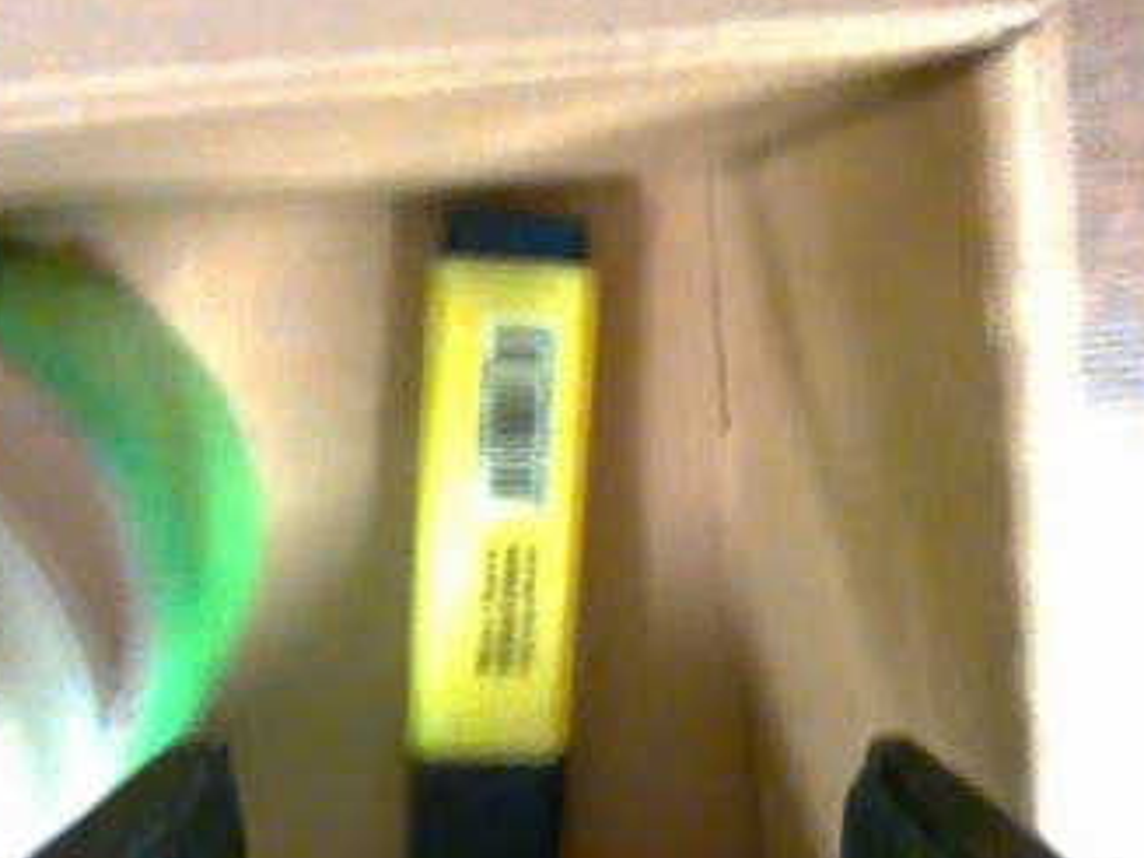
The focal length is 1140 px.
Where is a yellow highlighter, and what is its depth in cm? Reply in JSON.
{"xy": [512, 278], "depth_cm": 16.9}
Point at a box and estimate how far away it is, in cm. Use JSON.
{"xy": [148, 8], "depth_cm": 9.2}
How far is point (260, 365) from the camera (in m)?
0.182
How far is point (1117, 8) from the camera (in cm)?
18.7
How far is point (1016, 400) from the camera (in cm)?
8.9
